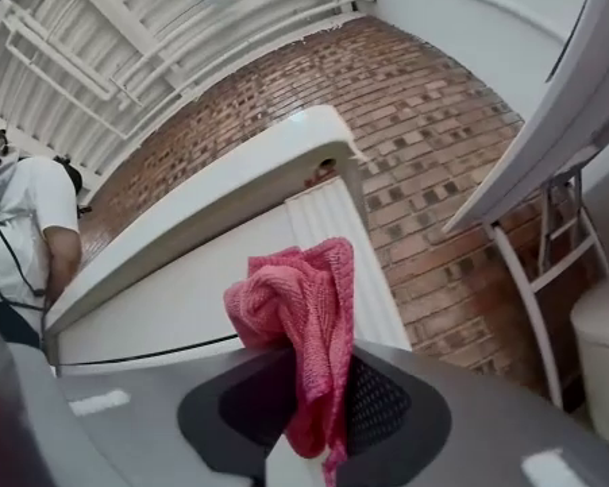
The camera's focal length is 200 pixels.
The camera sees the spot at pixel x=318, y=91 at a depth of 88cm.
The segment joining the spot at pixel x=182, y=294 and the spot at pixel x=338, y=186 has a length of 18cm.
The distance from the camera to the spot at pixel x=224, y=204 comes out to 16cm.
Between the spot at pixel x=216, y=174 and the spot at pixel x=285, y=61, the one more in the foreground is the spot at pixel x=216, y=174.
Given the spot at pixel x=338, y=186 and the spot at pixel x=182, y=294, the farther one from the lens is the spot at pixel x=182, y=294.
